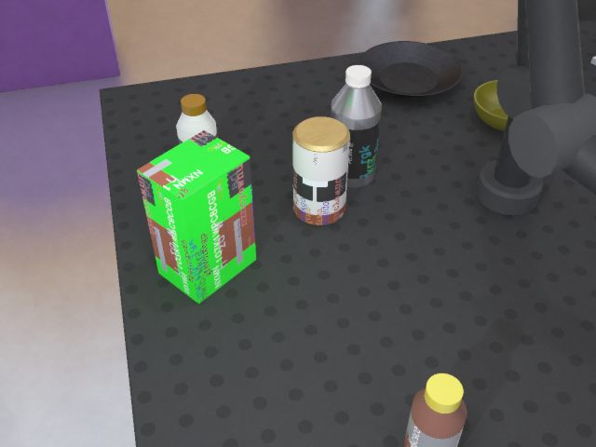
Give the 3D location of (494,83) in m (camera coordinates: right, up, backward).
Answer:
(0.294, 0.209, -1.007)

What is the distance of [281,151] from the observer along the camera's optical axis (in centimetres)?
94.7

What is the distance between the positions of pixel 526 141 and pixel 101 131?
69.76 inches

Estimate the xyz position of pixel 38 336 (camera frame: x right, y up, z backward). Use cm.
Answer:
(-60.1, -26.2, -156.5)

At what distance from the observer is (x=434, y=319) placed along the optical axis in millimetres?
731

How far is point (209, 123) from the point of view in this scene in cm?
83.9

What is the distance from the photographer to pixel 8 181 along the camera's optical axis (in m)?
1.971

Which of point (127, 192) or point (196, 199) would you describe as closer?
point (196, 199)

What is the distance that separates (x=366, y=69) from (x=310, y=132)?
0.366ft

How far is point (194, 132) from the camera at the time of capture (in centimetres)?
83.1

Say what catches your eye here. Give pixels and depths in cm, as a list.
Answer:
- bottle (360, 123): 81.9 cm
- can (320, 169): 77.1 cm

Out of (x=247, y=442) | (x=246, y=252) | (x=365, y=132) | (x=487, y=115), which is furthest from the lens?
(x=487, y=115)

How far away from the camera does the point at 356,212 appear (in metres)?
0.854

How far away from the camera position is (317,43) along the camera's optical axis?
2554 millimetres

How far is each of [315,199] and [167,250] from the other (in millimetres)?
187

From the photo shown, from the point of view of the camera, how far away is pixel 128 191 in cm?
88.5

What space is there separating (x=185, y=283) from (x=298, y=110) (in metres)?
0.386

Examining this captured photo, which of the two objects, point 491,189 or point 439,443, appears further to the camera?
point 491,189
